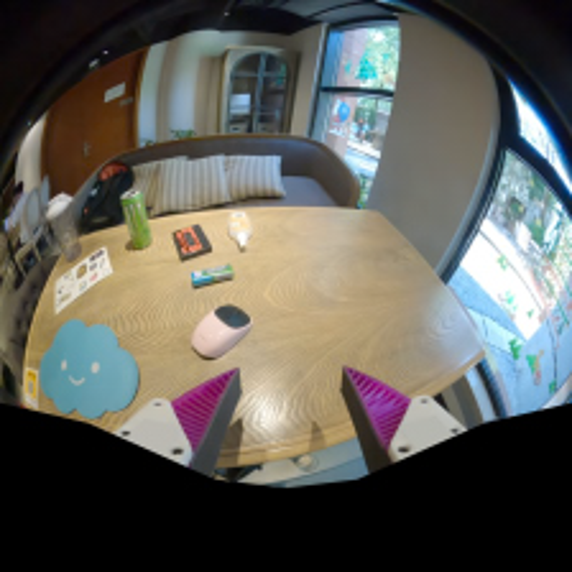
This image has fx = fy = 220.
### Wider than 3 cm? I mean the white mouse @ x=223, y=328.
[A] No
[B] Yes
B

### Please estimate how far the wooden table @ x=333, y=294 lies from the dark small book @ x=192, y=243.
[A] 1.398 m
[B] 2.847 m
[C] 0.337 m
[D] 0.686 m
C

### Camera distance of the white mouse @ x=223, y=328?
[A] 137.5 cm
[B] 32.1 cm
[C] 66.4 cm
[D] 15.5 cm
B

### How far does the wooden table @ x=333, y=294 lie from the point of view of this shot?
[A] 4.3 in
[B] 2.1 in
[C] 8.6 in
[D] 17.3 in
D

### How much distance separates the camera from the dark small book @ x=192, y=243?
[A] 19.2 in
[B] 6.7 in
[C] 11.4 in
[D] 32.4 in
A

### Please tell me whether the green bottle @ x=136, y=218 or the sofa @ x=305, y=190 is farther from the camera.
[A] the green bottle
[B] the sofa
B

